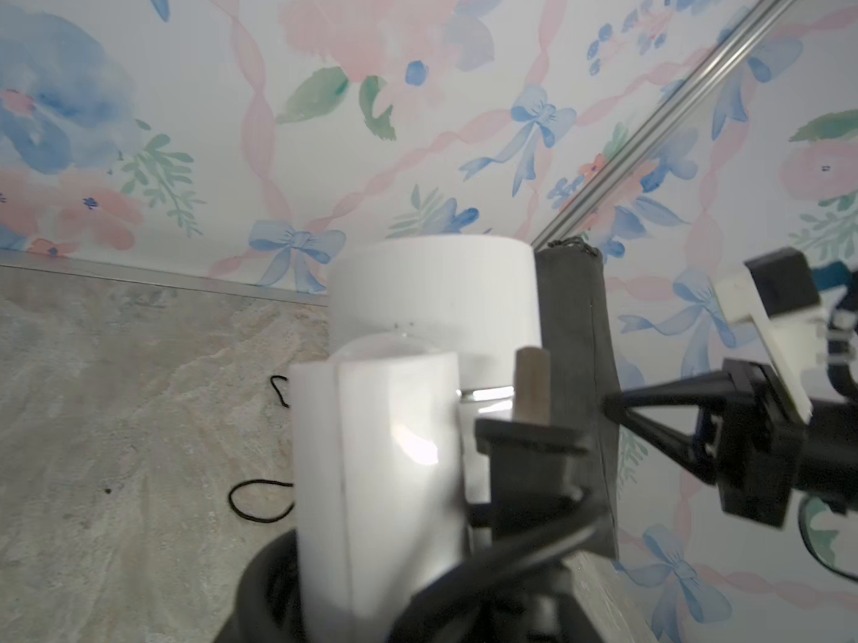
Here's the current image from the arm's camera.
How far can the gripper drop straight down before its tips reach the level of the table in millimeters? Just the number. 307
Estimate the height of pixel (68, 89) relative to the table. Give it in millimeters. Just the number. 161
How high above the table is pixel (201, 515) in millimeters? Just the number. 0
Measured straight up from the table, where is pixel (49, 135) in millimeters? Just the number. 116
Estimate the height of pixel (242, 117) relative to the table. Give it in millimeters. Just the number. 197
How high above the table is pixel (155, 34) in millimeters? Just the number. 231
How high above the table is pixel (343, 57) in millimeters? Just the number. 296
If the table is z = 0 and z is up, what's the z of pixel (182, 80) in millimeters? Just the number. 206
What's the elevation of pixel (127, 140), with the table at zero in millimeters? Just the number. 134
